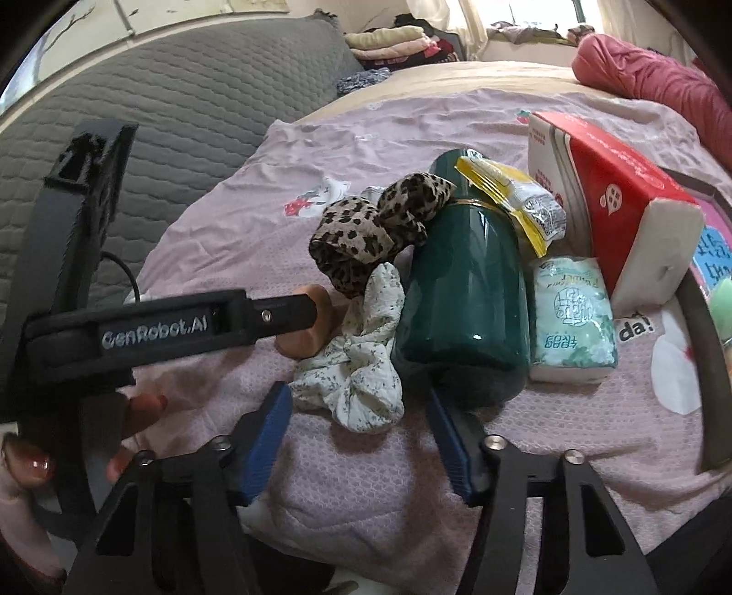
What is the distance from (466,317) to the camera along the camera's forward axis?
0.358 feet

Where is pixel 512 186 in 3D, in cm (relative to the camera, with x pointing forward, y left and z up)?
(13.4, -8.7, 7.3)

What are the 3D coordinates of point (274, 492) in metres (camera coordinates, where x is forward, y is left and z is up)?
(0.142, 0.053, -0.109)

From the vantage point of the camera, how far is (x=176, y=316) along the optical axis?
0.071m

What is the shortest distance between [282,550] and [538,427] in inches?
7.57

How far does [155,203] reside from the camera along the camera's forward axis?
17.48 inches

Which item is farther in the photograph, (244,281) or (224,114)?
(224,114)

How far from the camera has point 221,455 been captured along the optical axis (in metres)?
0.069

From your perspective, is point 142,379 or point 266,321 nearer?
point 266,321

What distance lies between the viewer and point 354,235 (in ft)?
0.431

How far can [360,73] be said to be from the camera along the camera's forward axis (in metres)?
1.139

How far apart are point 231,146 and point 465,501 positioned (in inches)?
32.82

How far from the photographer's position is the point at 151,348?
6.3cm

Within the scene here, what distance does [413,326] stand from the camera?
12.1cm

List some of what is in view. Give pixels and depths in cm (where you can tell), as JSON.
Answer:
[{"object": "white scrunchie", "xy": [362, 366]}, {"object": "sponge", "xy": [309, 334]}, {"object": "bottle", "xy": [462, 293], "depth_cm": 11.6}, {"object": "red-and-white tissue box", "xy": [618, 192]}, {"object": "grey quilted headboard", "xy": [183, 114], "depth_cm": 46.7}, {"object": "yellow packet", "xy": [513, 197], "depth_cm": 13.4}]

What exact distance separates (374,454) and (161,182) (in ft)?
2.134

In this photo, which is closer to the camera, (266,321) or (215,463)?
(215,463)

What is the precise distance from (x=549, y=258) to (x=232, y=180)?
0.587 m
